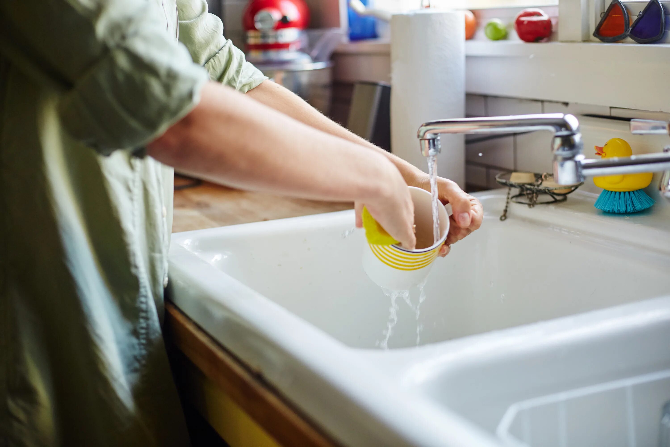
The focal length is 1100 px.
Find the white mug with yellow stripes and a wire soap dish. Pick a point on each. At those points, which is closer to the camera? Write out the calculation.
White mug with yellow stripes: pixel (406, 260), depth ≈ 122.2 cm
Wire soap dish: pixel (534, 190), depth ≈ 155.5 cm
Depths: 122.2 < 155.5
Closer to the camera: white mug with yellow stripes
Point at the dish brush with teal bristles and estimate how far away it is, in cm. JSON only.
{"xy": [622, 184], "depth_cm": 145.4}
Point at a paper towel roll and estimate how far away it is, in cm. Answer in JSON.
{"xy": [428, 84], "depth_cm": 170.5}
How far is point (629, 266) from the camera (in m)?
1.359
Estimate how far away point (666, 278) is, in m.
1.308
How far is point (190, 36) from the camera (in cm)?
140.1
